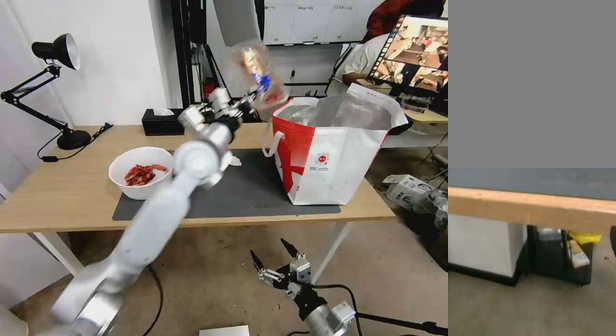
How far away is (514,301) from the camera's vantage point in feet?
4.237

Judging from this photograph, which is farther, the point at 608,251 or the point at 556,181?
the point at 608,251

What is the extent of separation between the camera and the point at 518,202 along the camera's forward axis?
247mm

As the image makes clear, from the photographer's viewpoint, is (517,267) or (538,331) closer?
(538,331)

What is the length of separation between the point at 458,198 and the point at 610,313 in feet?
3.712

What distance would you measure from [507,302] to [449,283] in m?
0.445

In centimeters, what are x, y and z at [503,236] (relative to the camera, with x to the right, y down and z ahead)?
(-17.8, -7.4, 126.5)

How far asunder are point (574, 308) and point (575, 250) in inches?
12.40

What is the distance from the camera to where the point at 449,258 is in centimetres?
146.7

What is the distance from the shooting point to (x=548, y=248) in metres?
1.536

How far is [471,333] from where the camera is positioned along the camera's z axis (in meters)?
1.152

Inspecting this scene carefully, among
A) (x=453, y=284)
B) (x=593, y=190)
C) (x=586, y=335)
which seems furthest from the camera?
(x=453, y=284)

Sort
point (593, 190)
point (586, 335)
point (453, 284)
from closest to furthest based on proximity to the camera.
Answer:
point (593, 190)
point (586, 335)
point (453, 284)

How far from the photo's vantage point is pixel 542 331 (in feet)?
3.788

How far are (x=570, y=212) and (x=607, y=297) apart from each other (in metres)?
1.170

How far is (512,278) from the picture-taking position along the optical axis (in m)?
1.376

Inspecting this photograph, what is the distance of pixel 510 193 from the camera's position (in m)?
0.264

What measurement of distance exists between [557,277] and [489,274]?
0.447 meters

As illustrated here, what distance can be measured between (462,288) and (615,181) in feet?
4.203

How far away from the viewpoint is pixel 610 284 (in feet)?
4.505

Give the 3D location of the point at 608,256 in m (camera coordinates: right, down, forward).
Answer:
(0.530, 0.017, 1.563)

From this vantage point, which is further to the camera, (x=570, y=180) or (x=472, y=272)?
(x=472, y=272)

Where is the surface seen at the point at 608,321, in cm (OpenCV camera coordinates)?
(40.2, 27.4, 119.8)
